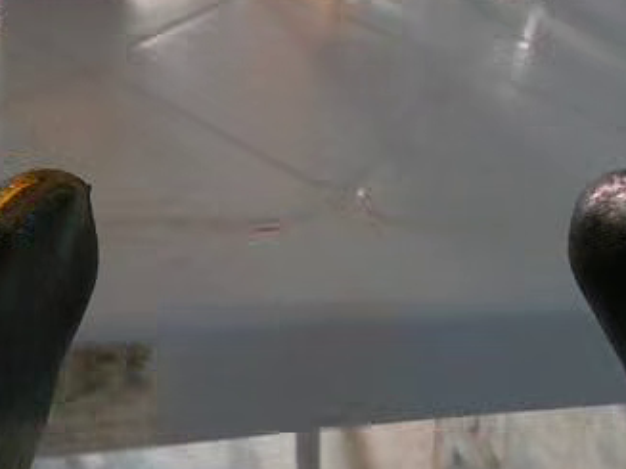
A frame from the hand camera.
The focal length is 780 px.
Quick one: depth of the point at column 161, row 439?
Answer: 19 centimetres.
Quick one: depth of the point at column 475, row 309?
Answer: 19 centimetres.
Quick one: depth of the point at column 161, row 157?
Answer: 23 centimetres.
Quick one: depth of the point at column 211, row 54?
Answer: 29 centimetres.
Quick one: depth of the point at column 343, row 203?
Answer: 22 centimetres.
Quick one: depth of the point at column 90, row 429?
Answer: 18 centimetres.
